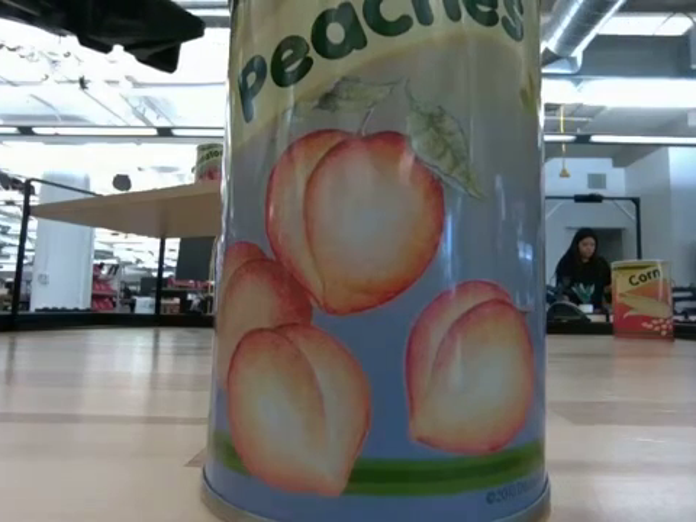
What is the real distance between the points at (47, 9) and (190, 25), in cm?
10.8
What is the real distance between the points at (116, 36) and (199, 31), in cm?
6.0
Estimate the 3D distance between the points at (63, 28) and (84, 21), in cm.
3.1
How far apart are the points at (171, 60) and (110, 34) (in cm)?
11.2
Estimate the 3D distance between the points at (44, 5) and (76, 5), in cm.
2.9
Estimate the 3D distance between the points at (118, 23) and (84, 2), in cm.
2.3
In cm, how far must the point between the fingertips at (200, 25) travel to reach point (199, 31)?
0.5
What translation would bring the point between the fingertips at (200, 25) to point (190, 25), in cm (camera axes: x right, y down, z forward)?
-0.6, 0.2, -0.4
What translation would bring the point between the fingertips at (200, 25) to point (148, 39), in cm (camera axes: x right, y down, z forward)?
-4.1, 0.9, 0.3
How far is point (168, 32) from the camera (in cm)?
35.4
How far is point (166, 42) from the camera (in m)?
0.371
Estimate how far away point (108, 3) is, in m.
0.348
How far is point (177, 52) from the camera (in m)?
0.457
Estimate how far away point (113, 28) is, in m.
0.349
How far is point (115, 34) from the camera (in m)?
0.349
